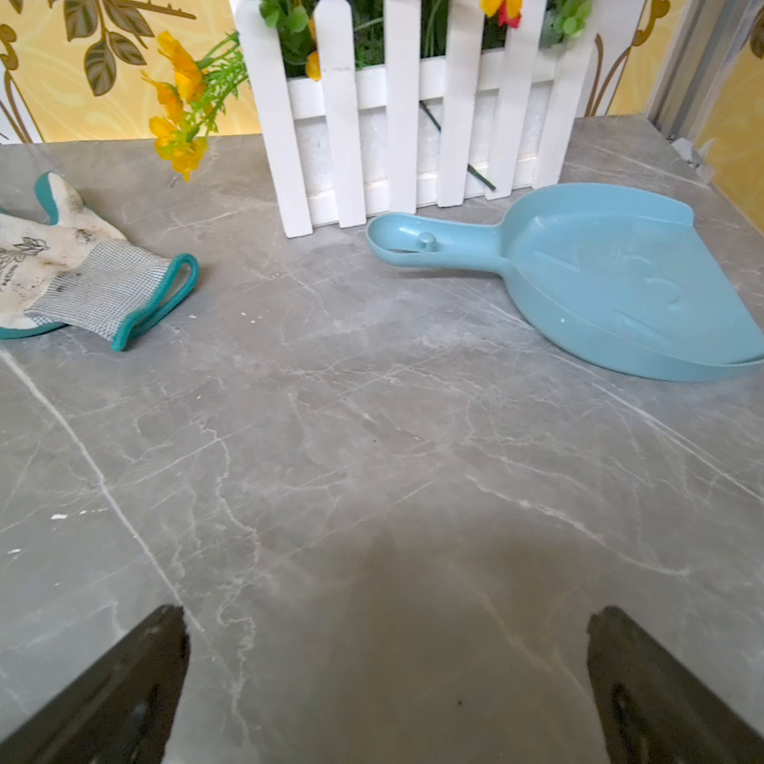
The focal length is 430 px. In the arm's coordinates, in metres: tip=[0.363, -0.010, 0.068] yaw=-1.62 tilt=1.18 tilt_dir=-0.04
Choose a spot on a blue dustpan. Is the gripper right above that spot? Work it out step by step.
Blue dustpan: at (608, 277)
Where the gripper would land: (383, 680)
Offset right in the picture ≈ 0.132 m
Offset up in the picture ≈ 0.187 m
Picture right, in the arm's axes = (cos(yaw), sin(yaw)) = (cos(-1.62), sin(-1.62)) = (-0.049, -0.999)
Picture up, in the arm's axes = (-sin(yaw), cos(yaw)) = (0.999, -0.049)
Move = offset right · picture right + offset up · picture up = 0.132 · (-0.049, -0.999) + 0.187 · (0.999, -0.049) = (0.180, -0.141) m
Target = tip + move = (0.363, -0.010) + (0.180, -0.141) = (0.543, -0.151) m
Length of the move = √(0.180² + (-0.141)²) = 0.229 m
Lined up (within 0.02 m)? 0.229 ≥ 0.02, so no
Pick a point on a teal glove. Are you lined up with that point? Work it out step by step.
Teal glove: at (6, 270)
Where the gripper would land: (383, 680)
Offset right in the picture ≈ -0.222 m
Offset up in the picture ≈ 0.187 m
Picture right, in the arm's axes = (cos(yaw), sin(yaw)) = (cos(-1.62), sin(-1.62)) = (-0.049, -0.999)
Picture up, in the arm's axes = (-sin(yaw), cos(yaw)) = (0.999, -0.049)
Move = offset right · picture right + offset up · picture up = -0.222 · (-0.049, -0.999) + 0.187 · (0.999, -0.049) = (0.198, 0.213) m
Target = tip + move = (0.363, -0.010) + (0.198, 0.213) = (0.561, 0.203) m
Length of the move = √(0.198² + 0.213²) = 0.291 m
Lined up (within 0.02 m)? 0.291 ≥ 0.02, so no
